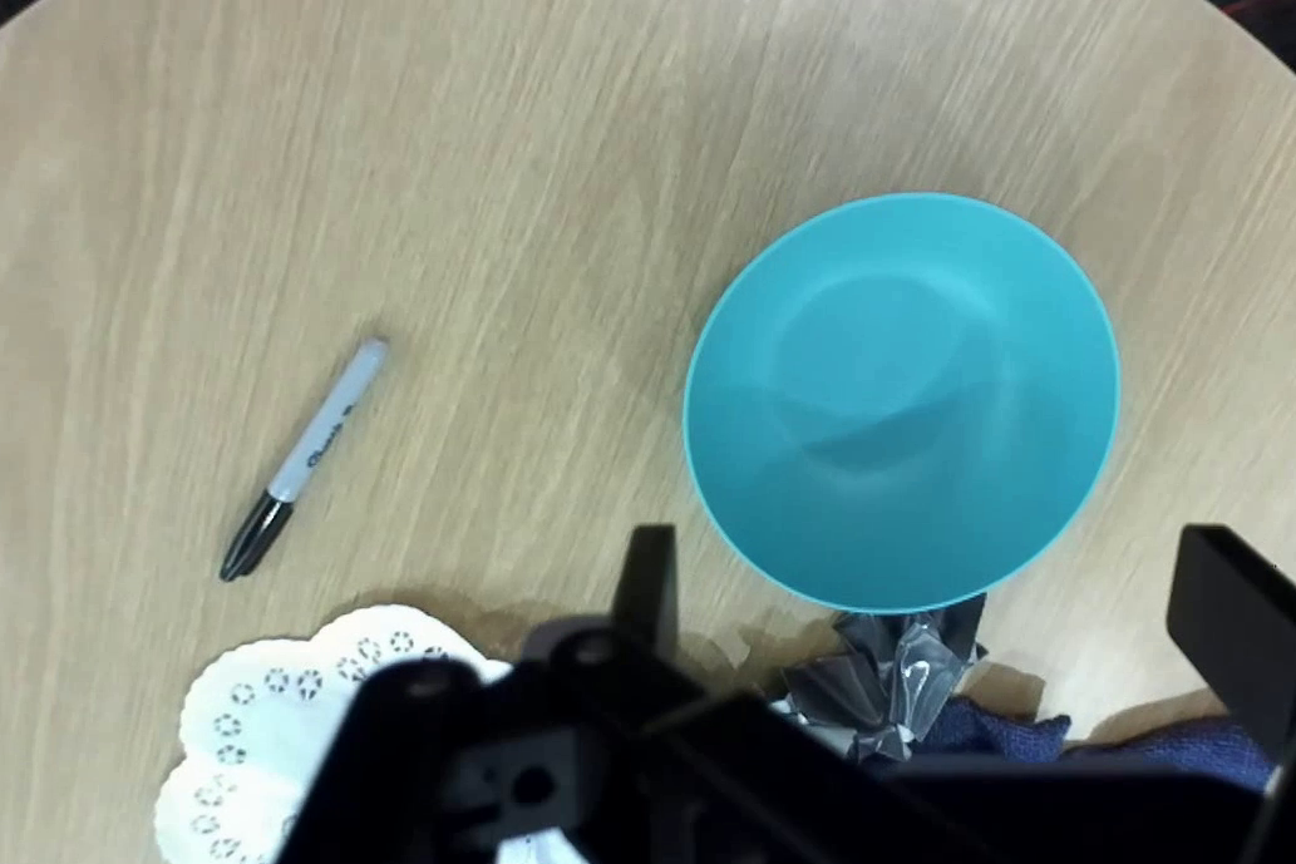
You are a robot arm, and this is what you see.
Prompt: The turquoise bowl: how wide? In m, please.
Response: 0.178 m

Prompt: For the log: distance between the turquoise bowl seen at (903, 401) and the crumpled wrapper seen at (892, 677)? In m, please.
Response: 0.136 m

